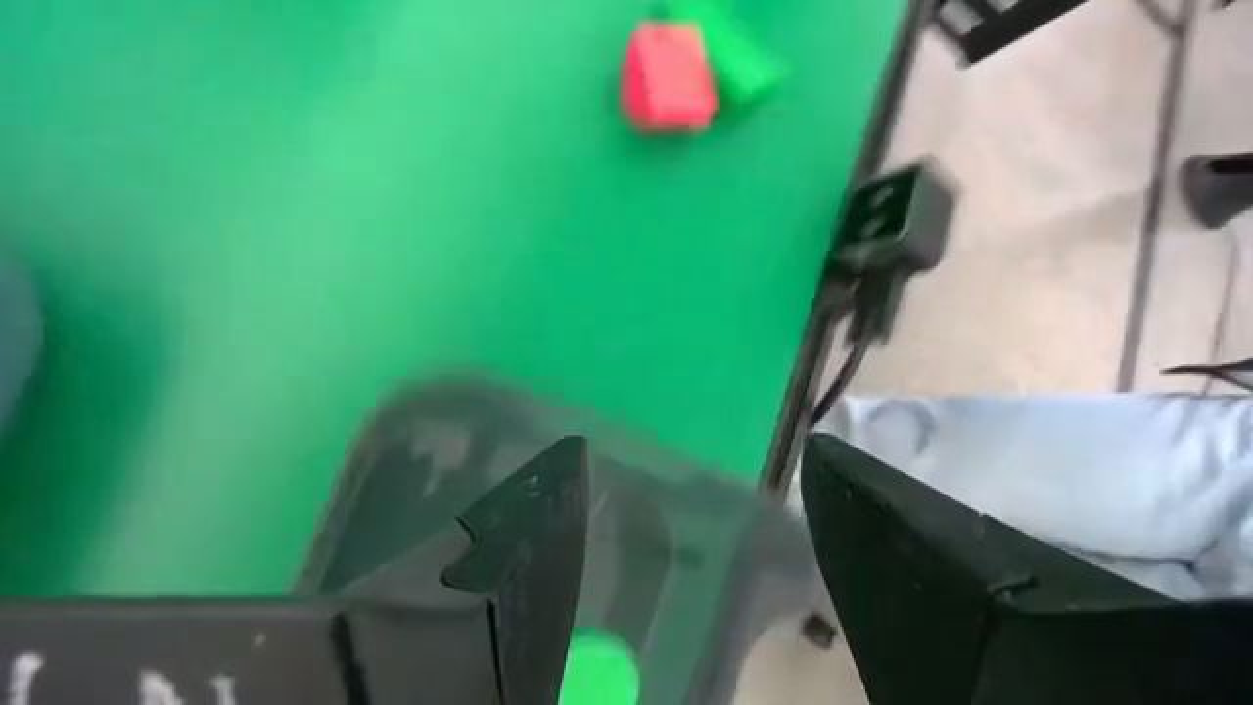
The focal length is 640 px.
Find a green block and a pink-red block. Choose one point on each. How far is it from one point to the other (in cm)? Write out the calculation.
Green block: at (750, 69), depth ≈ 27.2 cm
Pink-red block: at (668, 75), depth ≈ 25.9 cm
Gap in the image plane ≈ 3.7 cm
Depth gap = 27.2 − 25.9 = 1.3 cm
Straight-line distance = √(gap in the image plane² + depth gap²) = √(3.7² + 1.3²) = 3.9 cm
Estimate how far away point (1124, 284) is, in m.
1.891
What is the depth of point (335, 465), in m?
0.214
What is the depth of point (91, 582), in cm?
18.4
